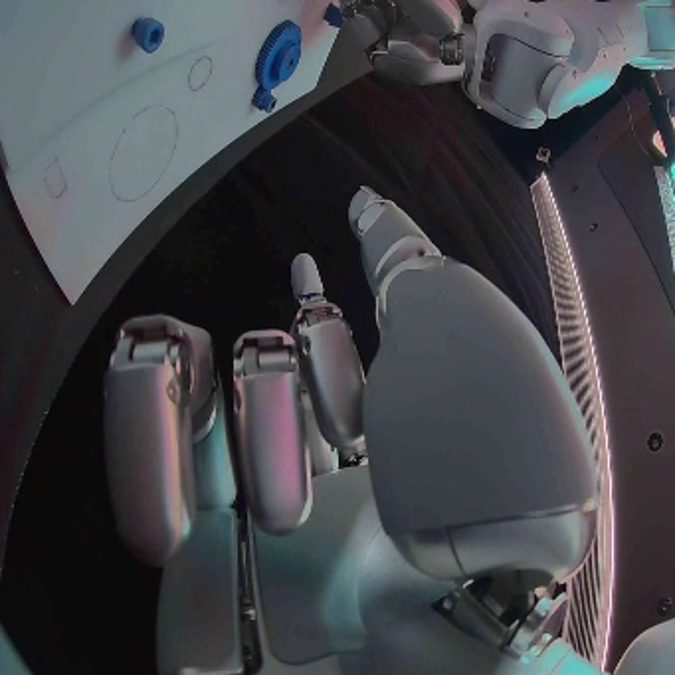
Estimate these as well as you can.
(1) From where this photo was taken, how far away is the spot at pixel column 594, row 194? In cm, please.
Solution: About 121.3cm.
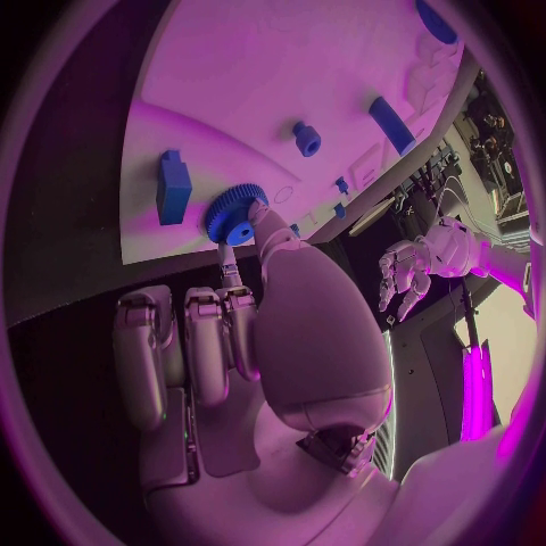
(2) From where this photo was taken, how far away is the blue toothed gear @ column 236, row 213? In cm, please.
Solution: About 11.9cm.
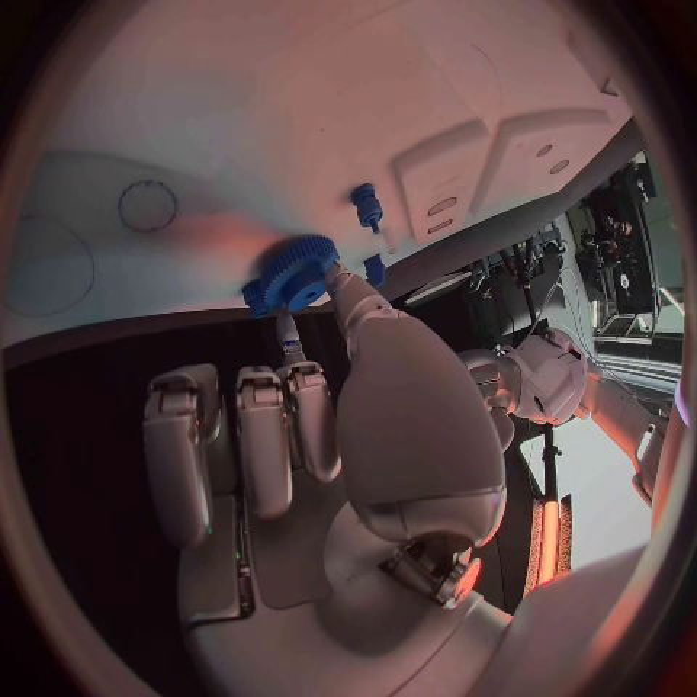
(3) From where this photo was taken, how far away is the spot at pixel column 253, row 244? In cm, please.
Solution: About 10.1cm.
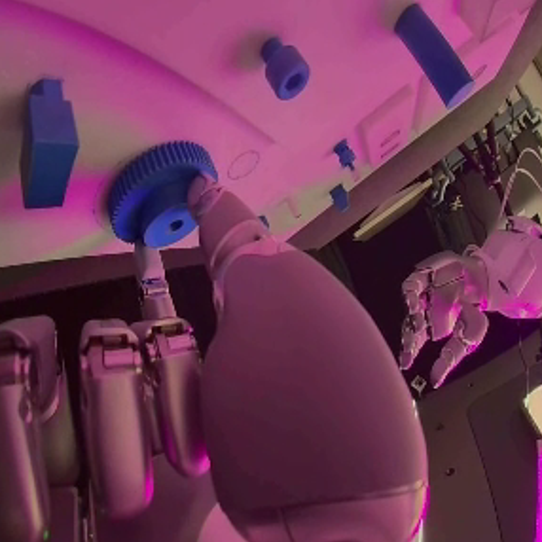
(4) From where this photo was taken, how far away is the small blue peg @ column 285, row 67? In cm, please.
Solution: About 7.3cm.
